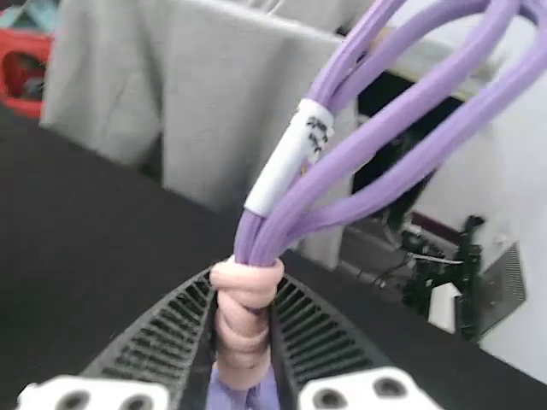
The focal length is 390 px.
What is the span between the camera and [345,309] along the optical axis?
46.6 cm

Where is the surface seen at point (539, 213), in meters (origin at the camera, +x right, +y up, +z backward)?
(0.831, -0.037, -1.191)

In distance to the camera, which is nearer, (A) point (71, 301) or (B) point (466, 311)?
(A) point (71, 301)

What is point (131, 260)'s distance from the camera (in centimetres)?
44.9

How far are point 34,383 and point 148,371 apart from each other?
333 millimetres

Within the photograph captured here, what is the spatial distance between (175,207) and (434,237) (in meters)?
1.50

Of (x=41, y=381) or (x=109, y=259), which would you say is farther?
(x=109, y=259)

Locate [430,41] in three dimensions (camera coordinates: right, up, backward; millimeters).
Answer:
(695, 686, -1675)

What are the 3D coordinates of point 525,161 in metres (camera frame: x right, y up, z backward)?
(0.929, 0.145, -1.408)

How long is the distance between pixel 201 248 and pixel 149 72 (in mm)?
374

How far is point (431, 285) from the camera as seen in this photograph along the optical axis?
1417 mm

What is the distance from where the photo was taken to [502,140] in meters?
1.52

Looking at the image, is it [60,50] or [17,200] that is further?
[60,50]

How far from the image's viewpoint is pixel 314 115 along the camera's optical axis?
0.348 ft

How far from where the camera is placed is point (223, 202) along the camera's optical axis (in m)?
0.74

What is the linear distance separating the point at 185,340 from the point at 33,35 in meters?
1.64

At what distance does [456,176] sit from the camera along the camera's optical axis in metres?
1.62

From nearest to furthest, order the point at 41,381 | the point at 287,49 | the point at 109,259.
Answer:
the point at 41,381 < the point at 109,259 < the point at 287,49

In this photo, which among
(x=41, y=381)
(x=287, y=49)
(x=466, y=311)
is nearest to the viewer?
(x=41, y=381)

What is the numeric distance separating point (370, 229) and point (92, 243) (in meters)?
1.43

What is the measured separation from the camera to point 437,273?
1.47 m

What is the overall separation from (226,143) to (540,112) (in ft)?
4.07

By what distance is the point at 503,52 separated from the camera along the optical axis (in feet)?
4.84
